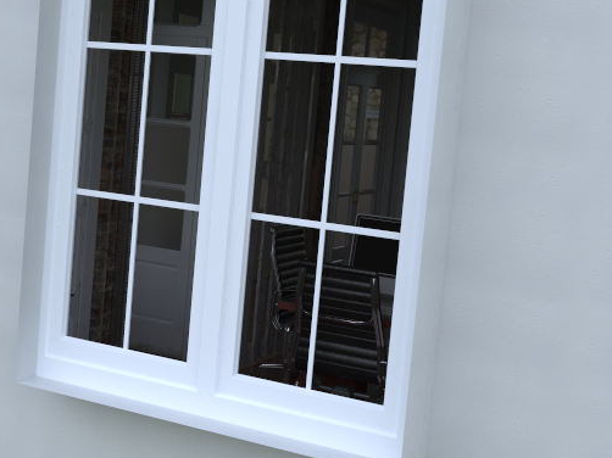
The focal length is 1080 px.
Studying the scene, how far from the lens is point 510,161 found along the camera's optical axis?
3.42 meters

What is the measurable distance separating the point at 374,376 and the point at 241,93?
2257 millimetres

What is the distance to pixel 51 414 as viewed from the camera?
4219mm

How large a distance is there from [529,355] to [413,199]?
0.60 meters

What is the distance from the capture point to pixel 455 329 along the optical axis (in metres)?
3.53

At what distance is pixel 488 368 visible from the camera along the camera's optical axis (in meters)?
3.49

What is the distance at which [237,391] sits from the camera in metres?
3.73

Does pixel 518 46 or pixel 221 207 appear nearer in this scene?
pixel 518 46

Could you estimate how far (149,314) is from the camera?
7418mm

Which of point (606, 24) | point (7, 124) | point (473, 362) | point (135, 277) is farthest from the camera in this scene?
point (135, 277)

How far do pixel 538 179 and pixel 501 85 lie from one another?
1.03 ft

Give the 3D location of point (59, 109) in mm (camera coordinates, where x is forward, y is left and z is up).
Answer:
(3944, 917, 446)

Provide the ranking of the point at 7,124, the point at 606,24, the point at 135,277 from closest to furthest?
the point at 606,24 < the point at 7,124 < the point at 135,277

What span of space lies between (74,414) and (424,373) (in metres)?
1.48

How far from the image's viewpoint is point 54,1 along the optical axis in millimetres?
3865

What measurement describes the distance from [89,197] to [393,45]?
14.0 ft

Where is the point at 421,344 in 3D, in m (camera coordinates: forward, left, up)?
(3.39, -0.35, -0.35)

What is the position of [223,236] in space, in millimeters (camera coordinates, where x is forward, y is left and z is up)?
(3696, 283, -27)

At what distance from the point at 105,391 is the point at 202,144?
11.1 feet

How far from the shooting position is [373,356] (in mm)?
5465

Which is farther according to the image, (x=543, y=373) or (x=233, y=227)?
(x=233, y=227)

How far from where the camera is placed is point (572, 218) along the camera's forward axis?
3352mm

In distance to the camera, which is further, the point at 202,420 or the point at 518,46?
the point at 202,420
